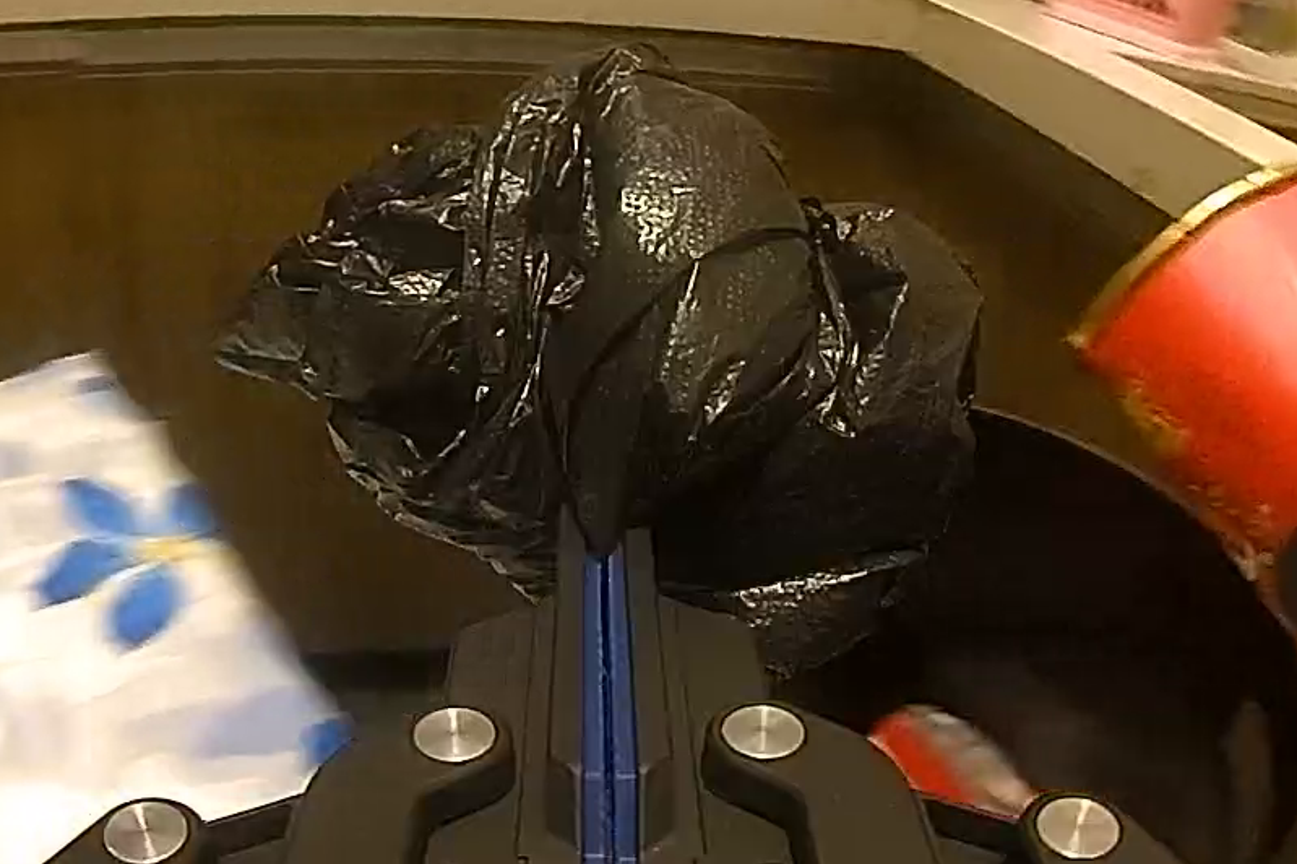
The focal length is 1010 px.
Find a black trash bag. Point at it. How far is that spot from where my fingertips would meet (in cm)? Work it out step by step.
Where the fingertips would meet: pixel (602, 554), depth: about 13.1 cm
Black trash bag: pixel (596, 304), depth: about 12.1 cm
Forward = object depth - fingertip depth = 12.1 - 13.1 = -1.0 cm
Right of the fingertips: about -0.1 cm
Down from the fingertips: about -3.3 cm
Straight-line distance = sqrt(forward^2 + right^2 + down^2) = sqrt((-1.0)^2 + (-0.1)^2 + (-3.3)^2) = 3.4 cm
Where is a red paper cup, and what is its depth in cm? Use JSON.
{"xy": [1263, 340], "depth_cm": 13.9}
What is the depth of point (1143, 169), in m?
0.47
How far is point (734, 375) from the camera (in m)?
0.11
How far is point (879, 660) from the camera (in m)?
0.37
